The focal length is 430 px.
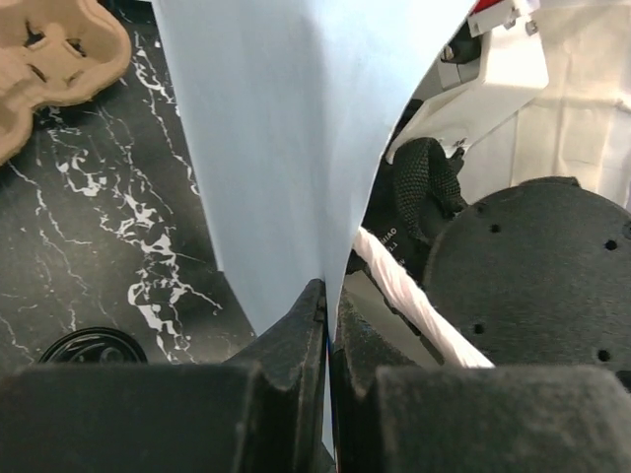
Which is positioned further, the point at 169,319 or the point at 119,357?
the point at 169,319

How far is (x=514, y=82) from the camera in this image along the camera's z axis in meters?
0.164

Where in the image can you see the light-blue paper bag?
(289,148)

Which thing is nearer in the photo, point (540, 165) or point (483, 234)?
point (483, 234)

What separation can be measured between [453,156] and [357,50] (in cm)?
11.0

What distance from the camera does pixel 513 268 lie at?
0.334ft

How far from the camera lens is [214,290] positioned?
451 millimetres

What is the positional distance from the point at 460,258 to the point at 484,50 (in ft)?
0.309

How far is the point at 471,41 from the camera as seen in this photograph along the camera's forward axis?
157mm

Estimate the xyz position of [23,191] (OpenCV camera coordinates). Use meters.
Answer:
(-0.260, -0.040, 0.389)

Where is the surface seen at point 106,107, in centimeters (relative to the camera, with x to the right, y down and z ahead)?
(-20.7, -12.8, 43.2)

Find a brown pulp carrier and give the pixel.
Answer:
(3,80)

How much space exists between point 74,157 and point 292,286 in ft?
1.106

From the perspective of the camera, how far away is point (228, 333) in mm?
450

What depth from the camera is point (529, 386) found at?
3.2 centimetres

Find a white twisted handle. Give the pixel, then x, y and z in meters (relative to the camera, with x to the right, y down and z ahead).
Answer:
[407, 291], at (0.024, 0.014, 0.110)

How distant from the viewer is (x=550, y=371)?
32 mm

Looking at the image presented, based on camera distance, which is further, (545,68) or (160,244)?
(160,244)

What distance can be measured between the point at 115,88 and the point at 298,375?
17.87 inches

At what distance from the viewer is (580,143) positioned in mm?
193
